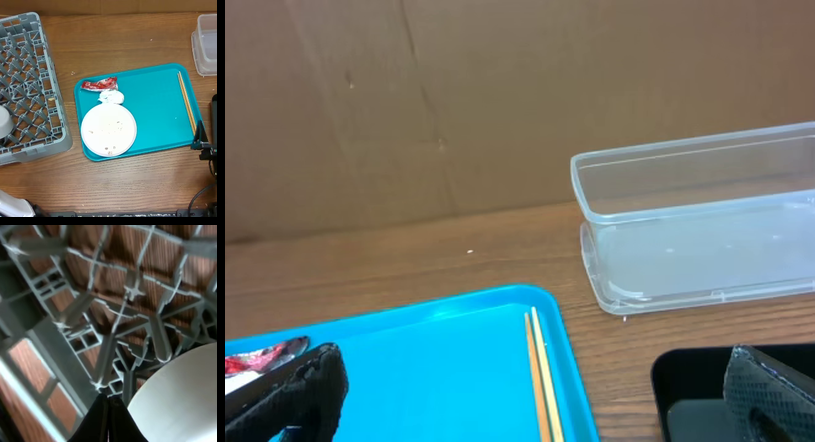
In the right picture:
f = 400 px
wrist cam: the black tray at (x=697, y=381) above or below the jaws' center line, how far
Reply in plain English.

Aligning the fingers with the black tray at (x=697, y=381), as seen in the wrist camera, takes a vertical move of 14.8 centimetres down.

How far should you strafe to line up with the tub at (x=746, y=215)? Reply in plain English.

Compared with the fingertips, the tub at (x=746, y=215) sits off to the side by 17.8 centimetres right.

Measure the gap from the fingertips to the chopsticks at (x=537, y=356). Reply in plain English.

The gap between the jaw tips and the chopsticks at (x=537, y=356) is about 26.1 centimetres.

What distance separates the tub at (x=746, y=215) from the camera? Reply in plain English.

The z-distance from the camera to the tub at (x=746, y=215) is 33.5 centimetres.

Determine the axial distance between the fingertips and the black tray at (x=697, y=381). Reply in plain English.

Looking down the gripper's axis, the fingertips are behind the black tray at (x=697, y=381) by 13.5 centimetres.

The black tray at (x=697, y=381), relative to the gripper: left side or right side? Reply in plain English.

To line up with the black tray at (x=697, y=381), the gripper must shift right.

